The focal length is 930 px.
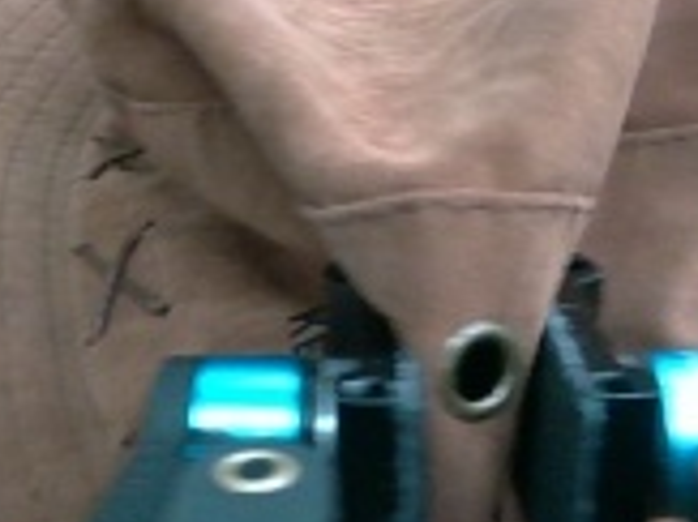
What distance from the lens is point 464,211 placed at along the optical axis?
0.291 feet

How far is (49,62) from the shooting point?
0.643ft

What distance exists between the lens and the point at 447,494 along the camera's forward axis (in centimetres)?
9.1

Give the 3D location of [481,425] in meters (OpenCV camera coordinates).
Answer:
(0.013, 0.016, 0.090)

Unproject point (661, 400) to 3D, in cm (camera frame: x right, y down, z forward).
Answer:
(2.7, 1.2, 8.0)

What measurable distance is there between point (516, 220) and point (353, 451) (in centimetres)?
2.7

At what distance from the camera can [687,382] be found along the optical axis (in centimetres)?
8.1

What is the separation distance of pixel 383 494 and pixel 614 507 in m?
0.02

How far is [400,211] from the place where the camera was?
0.292ft

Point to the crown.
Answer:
(460,19)

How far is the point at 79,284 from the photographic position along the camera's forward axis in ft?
0.57

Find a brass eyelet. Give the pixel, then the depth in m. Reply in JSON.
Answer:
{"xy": [481, 361], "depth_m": 0.092}

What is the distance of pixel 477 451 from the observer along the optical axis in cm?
9.1

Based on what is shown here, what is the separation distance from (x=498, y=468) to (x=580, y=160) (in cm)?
3.2

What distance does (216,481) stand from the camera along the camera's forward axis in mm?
69
